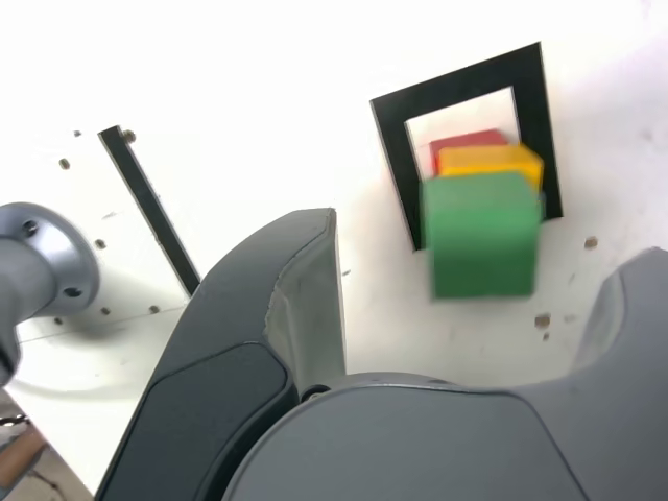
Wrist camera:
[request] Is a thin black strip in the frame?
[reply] Yes.
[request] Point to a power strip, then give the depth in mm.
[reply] I can't see the power strip here.
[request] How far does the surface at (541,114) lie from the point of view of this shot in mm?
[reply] Looks like 236 mm.
